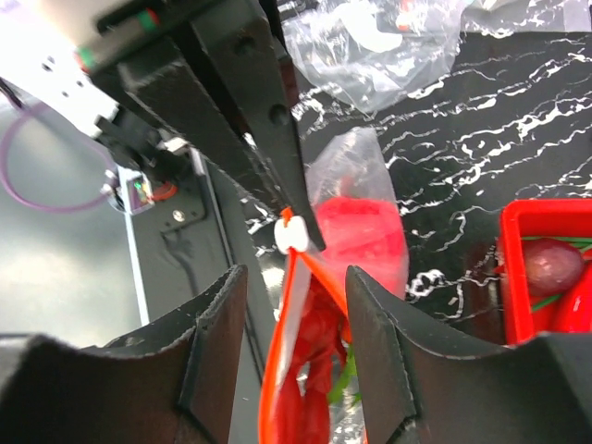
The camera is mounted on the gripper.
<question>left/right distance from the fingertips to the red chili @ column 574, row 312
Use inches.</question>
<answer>10.7 right</answer>
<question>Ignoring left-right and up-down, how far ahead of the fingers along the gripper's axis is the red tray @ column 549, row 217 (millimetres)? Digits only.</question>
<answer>156</answer>
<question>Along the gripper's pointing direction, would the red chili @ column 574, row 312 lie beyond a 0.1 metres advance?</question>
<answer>no</answer>
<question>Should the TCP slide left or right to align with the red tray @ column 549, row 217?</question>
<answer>right</answer>
